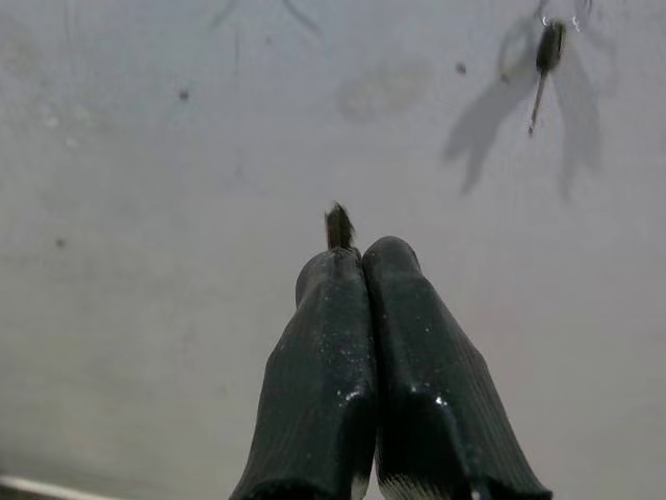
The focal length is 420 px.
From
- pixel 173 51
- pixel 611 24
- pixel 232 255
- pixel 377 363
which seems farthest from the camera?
pixel 232 255

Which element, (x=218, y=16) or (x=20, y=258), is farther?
(x=20, y=258)

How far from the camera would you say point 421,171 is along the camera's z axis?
1.272 feet

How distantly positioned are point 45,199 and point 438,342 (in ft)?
1.818

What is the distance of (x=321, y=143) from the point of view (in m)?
0.395

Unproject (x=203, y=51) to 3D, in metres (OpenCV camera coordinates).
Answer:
(-0.112, -0.170, 0.379)

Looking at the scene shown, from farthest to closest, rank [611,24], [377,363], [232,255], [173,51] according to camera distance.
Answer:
1. [232,255]
2. [173,51]
3. [611,24]
4. [377,363]

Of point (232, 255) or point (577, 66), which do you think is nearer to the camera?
point (577, 66)

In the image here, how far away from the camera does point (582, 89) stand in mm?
333

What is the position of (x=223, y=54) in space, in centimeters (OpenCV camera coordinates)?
(-9.4, -16.6, 37.7)

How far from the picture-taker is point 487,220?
0.397 m

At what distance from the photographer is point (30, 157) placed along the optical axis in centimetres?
46.8

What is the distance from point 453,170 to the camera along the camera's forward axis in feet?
1.253

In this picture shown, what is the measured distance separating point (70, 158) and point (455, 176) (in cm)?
40.4

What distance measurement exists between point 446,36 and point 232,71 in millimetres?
188

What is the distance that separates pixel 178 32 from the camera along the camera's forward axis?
0.377 m

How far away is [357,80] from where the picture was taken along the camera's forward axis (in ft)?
1.194

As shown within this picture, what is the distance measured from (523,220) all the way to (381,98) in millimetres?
173

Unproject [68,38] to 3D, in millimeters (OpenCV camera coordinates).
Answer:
(-245, -191, 399)

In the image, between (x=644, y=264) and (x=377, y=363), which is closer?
(x=377, y=363)

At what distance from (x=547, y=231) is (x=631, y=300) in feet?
0.370

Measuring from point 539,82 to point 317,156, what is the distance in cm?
19.7

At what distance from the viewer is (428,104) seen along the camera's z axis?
36.1 cm
